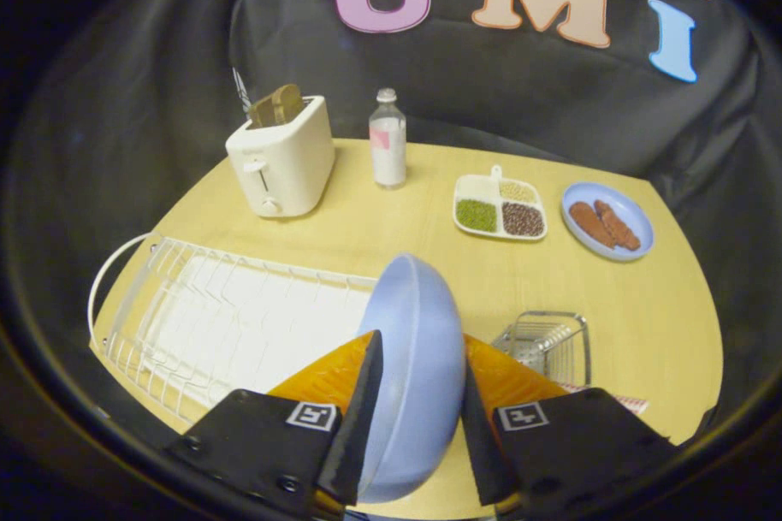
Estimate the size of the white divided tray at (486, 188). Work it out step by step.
True size ≈ 15.8 cm
Edge pixels: (454, 196), (544, 207)
Size in the image = √((544 - 454)² + (207 - 196)²) = 91 px
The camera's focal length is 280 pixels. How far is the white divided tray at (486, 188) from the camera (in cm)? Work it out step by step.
Distance = focal length · true size / size in the image = 280 · 15.8 / 91 = 48.6 cm
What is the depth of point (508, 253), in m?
0.396
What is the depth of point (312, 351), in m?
0.269
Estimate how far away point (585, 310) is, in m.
0.328
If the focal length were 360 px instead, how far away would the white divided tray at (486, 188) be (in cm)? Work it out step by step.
Distance = focal length · true size / size in the image = 360 · 15.8 / 91 = 62.5 cm
